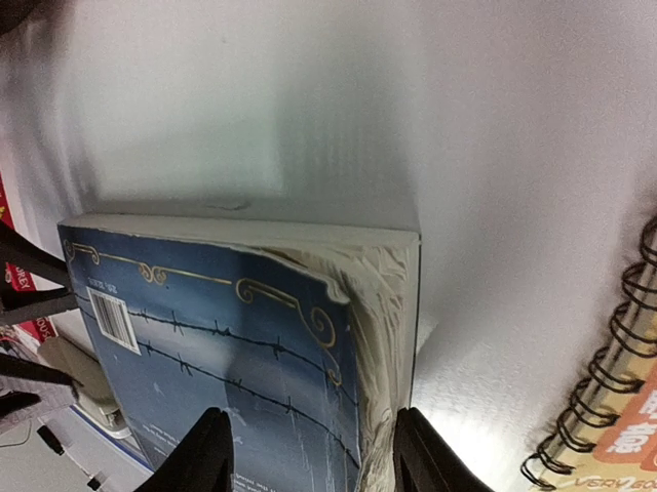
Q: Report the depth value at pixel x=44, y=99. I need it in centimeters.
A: about 12.2 cm
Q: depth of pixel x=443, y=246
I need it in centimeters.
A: about 7.9 cm
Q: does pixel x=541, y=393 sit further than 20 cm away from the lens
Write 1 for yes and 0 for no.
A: 0
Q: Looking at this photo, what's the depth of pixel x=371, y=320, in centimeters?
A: about 7.1 cm
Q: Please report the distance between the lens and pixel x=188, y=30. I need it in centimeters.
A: about 8.1 cm
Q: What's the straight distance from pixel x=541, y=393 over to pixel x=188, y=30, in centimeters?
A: about 14.3 cm
